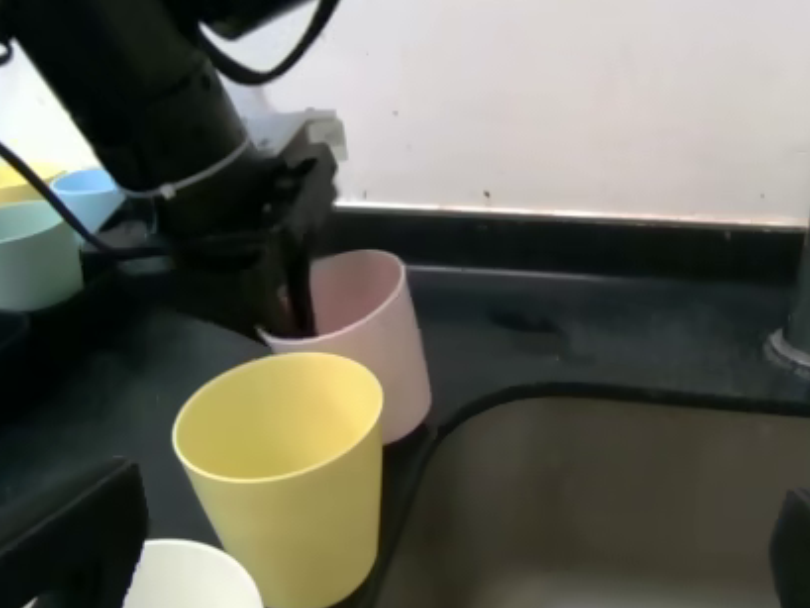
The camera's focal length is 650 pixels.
(1) To move the yellow cup near (274, 434) away from the middle of the image, do I slide it right or left?
Solution: left
(2) If this image loads line by line from the bottom up, which of the yellow cup near (274, 434) or the pink cup near (363, 335) appears on screen first?
Solution: the yellow cup
(3) Should a hand pushing the pink cup near (363, 335) toward the gripper rest on its right side, camera's view?
Solution: no
